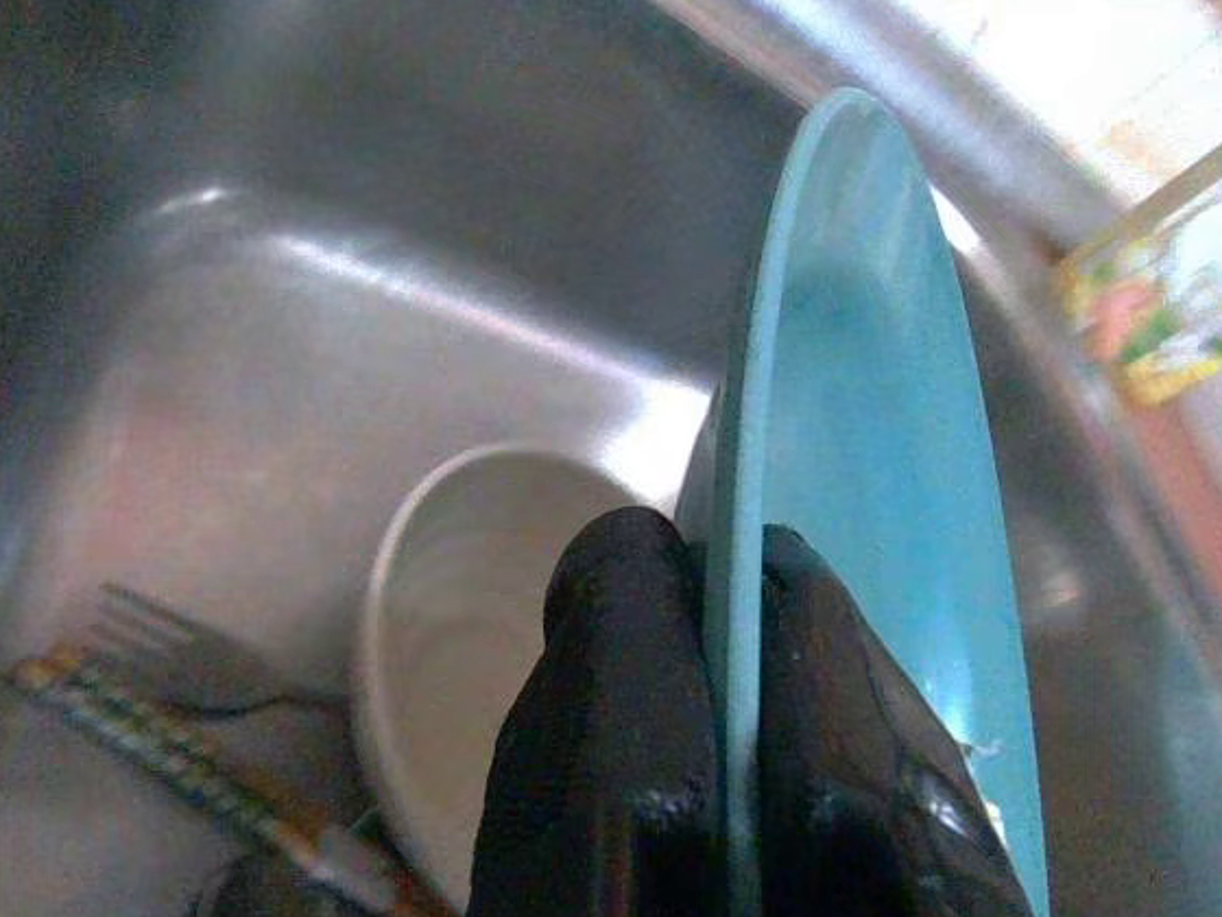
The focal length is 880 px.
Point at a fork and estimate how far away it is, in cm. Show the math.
Location: (197, 671)
Opposite edges: (190, 715), (230, 635)
Apparent size = sqrt((230 - 190)^2 + (715 - 635)^2) = 89 px
Real size: about 2.4 cm
Depth = focal length * real size / apparent size = 880 * 2.4 / 89 = 23.7 cm
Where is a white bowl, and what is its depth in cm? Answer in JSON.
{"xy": [474, 544], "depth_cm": 31.7}
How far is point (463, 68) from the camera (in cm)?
27.2
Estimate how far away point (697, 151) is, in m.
0.312
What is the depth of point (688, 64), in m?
0.289
